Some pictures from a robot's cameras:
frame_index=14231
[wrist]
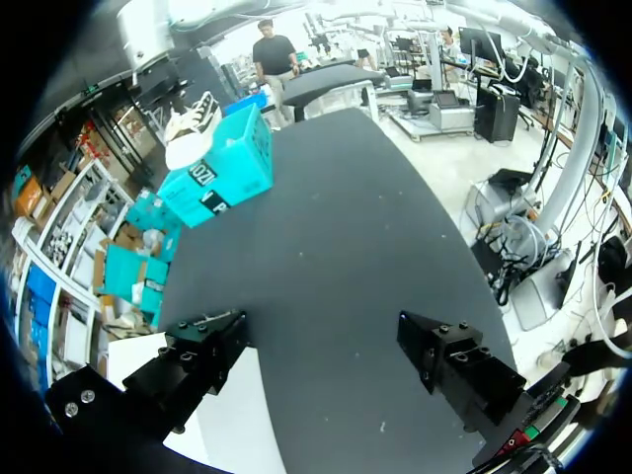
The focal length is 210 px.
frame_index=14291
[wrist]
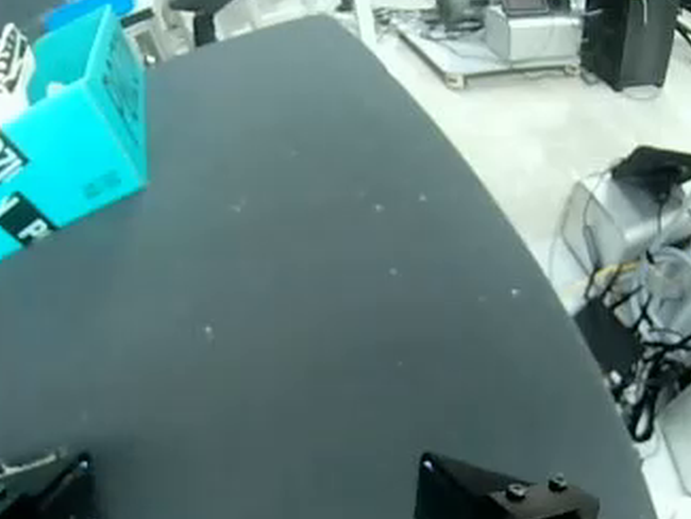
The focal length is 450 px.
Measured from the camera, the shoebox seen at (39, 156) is 39.6 cm away.
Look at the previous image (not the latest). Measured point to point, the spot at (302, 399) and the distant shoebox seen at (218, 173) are 48.6 cm apart.
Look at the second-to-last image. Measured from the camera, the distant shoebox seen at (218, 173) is 43.5 cm away.
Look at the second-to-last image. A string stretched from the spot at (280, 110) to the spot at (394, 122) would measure 133.6 cm.
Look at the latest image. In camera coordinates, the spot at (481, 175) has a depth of 150.3 cm.
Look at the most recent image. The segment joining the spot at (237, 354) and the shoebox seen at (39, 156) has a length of 31.4 cm.
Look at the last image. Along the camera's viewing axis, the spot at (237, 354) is 33.5 cm out.
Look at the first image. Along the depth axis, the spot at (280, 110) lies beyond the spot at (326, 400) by 105.2 cm.
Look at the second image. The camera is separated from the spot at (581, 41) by 184.5 cm.
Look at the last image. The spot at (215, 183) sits 47.2 cm from the camera.
